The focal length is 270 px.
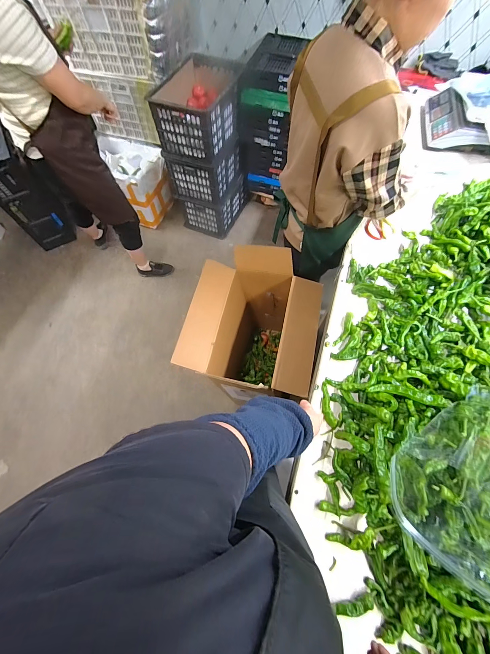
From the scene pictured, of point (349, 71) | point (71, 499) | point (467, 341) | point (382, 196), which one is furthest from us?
point (467, 341)

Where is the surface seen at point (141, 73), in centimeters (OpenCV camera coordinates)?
(-55.9, -137.6, 147.9)

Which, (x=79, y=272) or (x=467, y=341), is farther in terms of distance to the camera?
(x=79, y=272)

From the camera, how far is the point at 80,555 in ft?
0.38

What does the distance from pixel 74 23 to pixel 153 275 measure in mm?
1297

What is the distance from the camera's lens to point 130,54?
4.688 feet

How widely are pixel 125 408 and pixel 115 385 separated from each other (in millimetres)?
151

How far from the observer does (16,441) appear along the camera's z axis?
145.4cm

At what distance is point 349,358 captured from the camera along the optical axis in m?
0.71

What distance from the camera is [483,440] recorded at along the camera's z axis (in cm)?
50.2

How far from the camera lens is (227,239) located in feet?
6.55

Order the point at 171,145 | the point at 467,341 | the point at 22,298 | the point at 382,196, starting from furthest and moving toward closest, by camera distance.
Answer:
the point at 22,298 → the point at 171,145 → the point at 467,341 → the point at 382,196

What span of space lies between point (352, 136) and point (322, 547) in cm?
85.9

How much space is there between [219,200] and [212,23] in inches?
38.29

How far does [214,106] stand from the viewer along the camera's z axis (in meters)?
1.31

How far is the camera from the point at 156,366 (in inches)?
62.21

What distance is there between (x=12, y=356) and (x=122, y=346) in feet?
2.18

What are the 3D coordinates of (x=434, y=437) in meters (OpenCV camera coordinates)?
(0.374, 0.218, 0.538)

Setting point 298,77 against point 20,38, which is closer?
point 298,77

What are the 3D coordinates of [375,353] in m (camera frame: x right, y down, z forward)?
(0.351, 0.072, 0.734)

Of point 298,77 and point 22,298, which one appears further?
point 22,298

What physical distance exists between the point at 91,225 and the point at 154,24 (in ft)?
3.56

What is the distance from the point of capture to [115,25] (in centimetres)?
134.1
